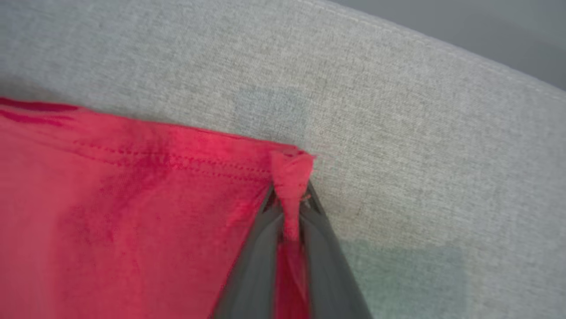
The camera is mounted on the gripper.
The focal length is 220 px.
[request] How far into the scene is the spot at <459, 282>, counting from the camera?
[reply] 8.8 centimeters
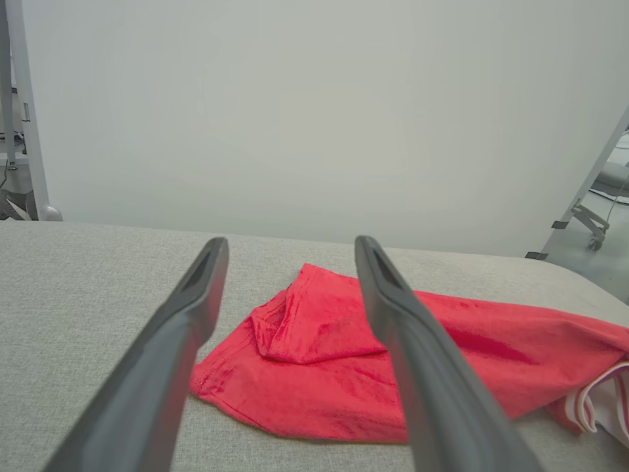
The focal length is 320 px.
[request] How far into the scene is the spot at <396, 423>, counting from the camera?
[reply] 24.1 centimeters
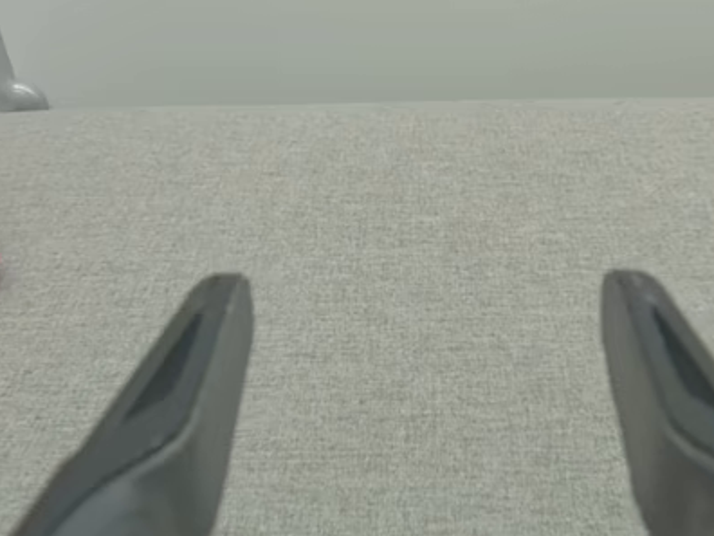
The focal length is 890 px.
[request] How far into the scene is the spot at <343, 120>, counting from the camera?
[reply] 45.2 centimeters
